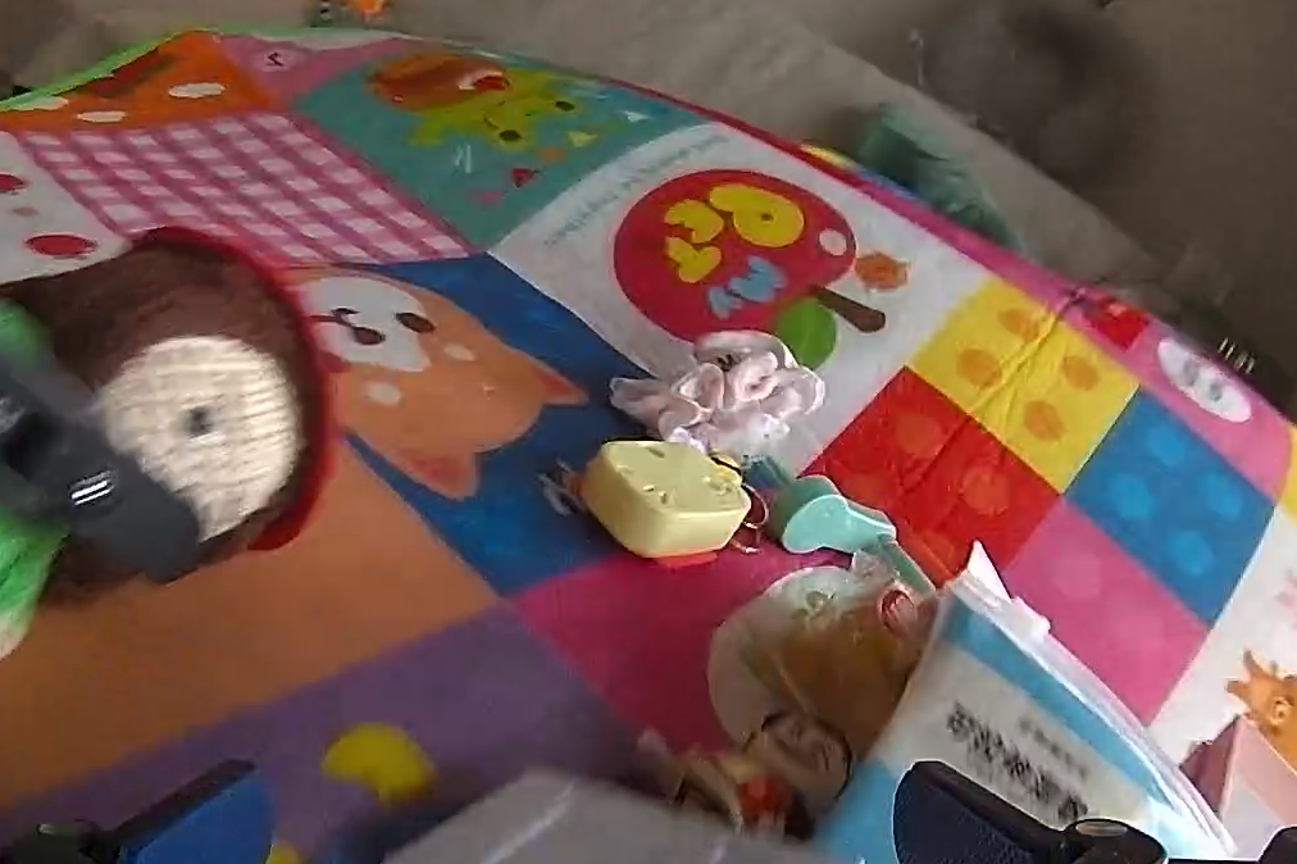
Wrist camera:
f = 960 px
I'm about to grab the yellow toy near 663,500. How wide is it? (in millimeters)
51 mm
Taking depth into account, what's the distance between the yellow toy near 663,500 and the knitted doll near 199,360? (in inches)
6.2 in
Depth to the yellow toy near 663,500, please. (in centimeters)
29.0 cm
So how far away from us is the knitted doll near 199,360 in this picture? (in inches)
6.6 in
